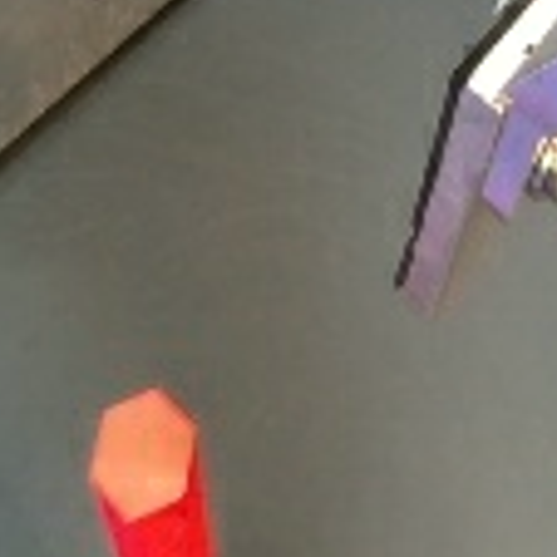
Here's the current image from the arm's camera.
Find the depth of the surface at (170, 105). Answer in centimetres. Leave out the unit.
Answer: 34
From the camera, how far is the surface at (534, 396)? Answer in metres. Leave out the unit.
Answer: 0.28
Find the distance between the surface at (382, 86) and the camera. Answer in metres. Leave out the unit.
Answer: 0.35
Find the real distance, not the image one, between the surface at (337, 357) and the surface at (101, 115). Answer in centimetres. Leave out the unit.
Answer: 14
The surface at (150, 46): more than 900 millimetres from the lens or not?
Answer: no
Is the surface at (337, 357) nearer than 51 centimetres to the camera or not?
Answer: yes
